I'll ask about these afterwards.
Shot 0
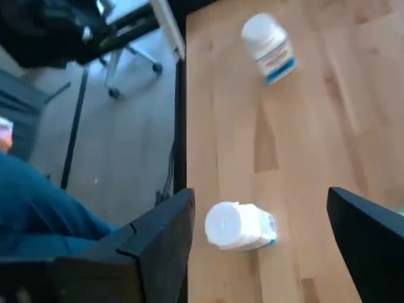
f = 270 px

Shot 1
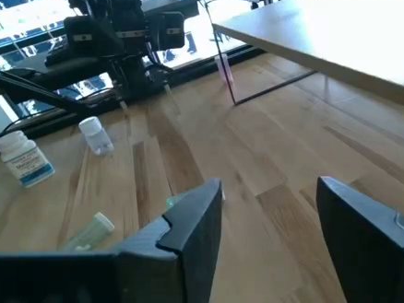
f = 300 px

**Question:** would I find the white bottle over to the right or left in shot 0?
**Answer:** Right.

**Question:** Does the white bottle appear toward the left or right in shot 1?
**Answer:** Left.

